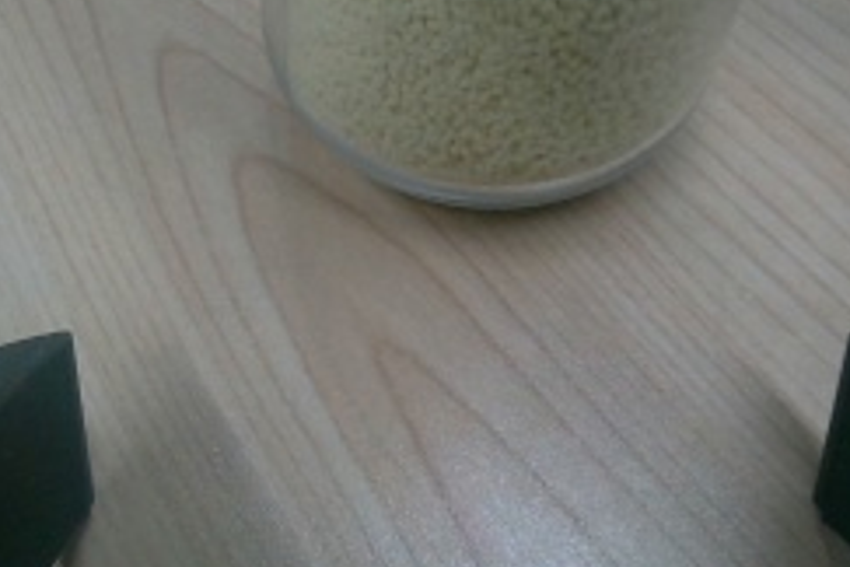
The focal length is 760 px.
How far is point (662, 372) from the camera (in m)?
0.09
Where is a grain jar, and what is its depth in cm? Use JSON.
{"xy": [501, 19], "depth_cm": 7.3}
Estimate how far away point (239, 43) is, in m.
0.12
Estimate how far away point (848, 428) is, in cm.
7.3
